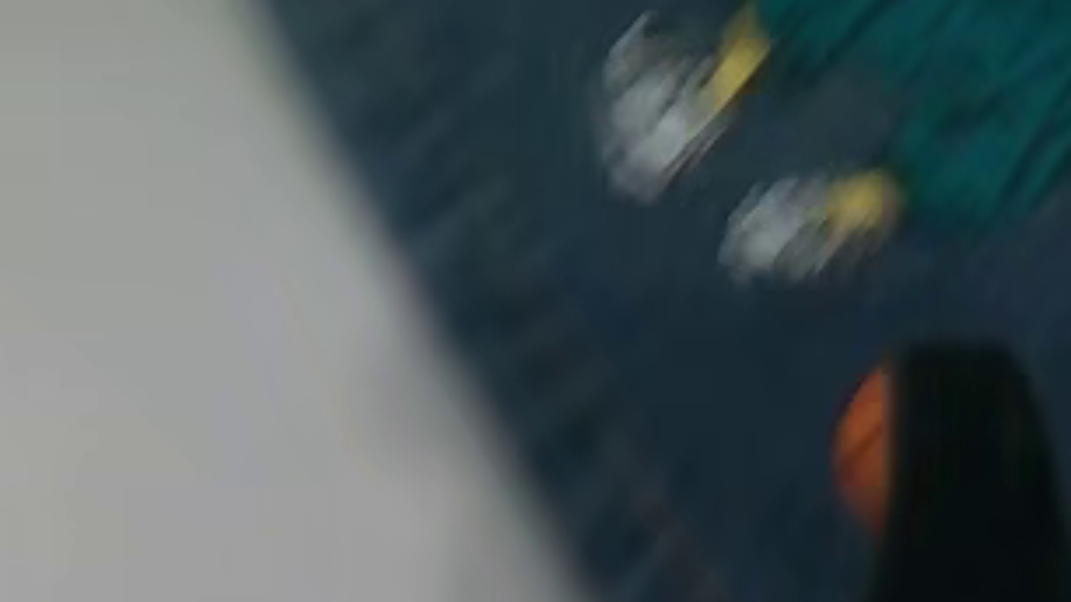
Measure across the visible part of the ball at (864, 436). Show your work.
Real size ≈ 2.1 cm
Edge pixels: (864, 379), (864, 523)
Size in the image = 523 - 379 = 144 px
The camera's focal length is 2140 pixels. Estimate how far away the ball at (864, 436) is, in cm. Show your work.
Distance = focal length × real size / size in the image = 2140 × 2.1 / 144 = 31.2 cm
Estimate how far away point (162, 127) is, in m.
0.36
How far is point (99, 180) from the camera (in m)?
0.36
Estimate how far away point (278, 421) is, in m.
0.34
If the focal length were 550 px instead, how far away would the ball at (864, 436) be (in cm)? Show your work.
Distance = focal length × real size / size in the image = 550 × 2.1 / 144 = 8.0 cm
